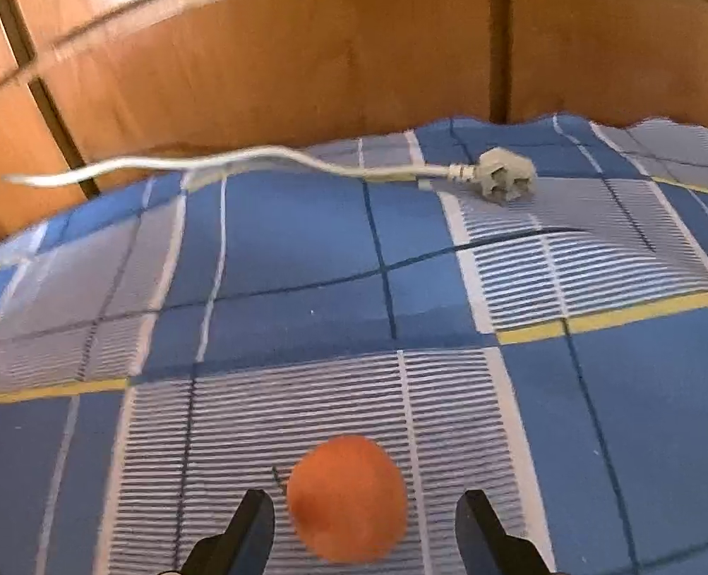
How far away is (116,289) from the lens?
24.9 centimetres

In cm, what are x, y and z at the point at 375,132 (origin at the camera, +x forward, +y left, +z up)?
(35.9, -1.8, 13.5)

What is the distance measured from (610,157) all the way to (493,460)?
271 mm

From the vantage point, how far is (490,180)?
0.246 meters

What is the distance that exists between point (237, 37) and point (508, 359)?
30.3 cm

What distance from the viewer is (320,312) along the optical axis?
0.208 m

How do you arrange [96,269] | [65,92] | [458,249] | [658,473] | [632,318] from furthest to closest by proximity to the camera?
[65,92] > [96,269] > [458,249] > [632,318] > [658,473]

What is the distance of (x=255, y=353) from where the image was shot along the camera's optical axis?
195 millimetres

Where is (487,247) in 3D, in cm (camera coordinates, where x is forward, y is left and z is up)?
(19.6, -6.1, 2.0)

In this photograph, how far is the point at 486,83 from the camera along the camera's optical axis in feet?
1.081

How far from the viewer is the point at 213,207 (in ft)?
0.898

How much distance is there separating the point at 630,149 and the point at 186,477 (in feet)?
1.280

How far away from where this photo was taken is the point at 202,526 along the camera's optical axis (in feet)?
0.456

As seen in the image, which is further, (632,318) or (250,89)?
(250,89)

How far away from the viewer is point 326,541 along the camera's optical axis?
0.109 m

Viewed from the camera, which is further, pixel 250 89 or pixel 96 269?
pixel 250 89

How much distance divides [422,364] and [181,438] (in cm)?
10.9

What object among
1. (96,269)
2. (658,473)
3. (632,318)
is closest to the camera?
(658,473)

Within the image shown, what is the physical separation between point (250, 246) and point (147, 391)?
0.101 m

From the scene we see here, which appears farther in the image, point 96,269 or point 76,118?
point 76,118

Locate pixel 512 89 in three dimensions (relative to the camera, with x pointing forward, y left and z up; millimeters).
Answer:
(331, -132, 178)

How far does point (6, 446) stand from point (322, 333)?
19.4cm

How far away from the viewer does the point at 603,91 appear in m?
0.322
